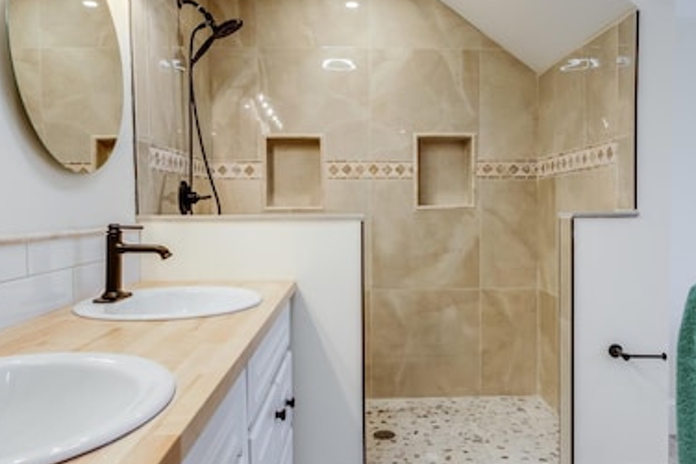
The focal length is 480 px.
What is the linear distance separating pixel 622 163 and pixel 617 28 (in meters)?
0.53

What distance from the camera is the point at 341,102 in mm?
2616

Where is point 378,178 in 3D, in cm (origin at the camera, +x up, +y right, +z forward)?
(30, 18, 264)

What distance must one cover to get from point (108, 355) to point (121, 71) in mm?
1127

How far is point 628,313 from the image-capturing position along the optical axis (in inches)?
67.6

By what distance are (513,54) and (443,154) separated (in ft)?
2.18

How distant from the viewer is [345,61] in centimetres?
261

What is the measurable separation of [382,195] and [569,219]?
1.13 metres

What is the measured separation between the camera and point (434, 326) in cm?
269

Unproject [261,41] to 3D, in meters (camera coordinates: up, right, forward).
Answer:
(1.03, -0.46, 2.61)

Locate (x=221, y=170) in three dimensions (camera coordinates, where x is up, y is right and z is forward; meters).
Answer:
(0.33, -0.68, 2.64)

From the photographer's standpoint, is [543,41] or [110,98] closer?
[110,98]

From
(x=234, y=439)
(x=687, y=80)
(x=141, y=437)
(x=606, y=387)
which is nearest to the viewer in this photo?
(x=141, y=437)

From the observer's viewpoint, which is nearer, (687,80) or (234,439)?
(234,439)

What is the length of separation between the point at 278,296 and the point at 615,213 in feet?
4.00

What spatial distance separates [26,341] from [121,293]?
39 centimetres

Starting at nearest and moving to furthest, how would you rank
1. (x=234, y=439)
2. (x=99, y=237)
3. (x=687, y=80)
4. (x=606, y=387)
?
1. (x=234, y=439)
2. (x=99, y=237)
3. (x=606, y=387)
4. (x=687, y=80)

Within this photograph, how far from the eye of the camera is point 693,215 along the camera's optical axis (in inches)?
87.7

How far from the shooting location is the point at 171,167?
2.09m

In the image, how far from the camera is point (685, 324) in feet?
3.24

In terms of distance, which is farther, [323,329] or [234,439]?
[323,329]

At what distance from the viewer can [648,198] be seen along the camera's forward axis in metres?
1.69

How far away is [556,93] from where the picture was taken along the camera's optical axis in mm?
2368
